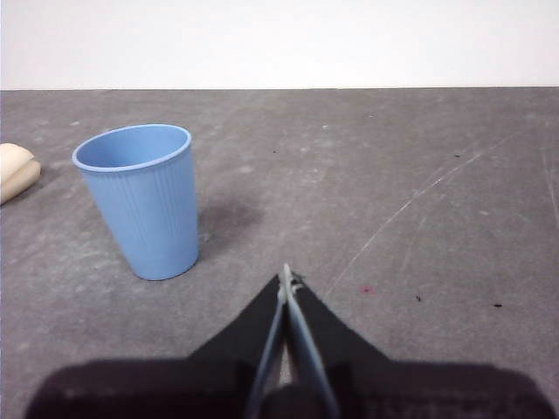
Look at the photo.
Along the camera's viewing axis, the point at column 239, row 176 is 18.5 in out.
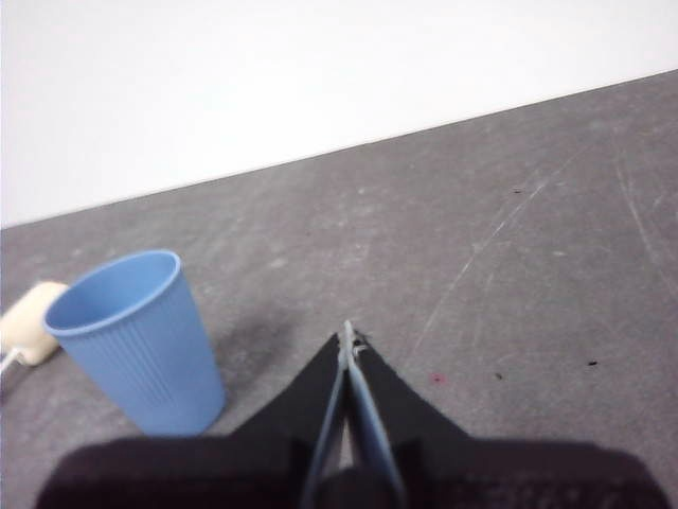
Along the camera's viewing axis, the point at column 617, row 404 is 10.0 in out.
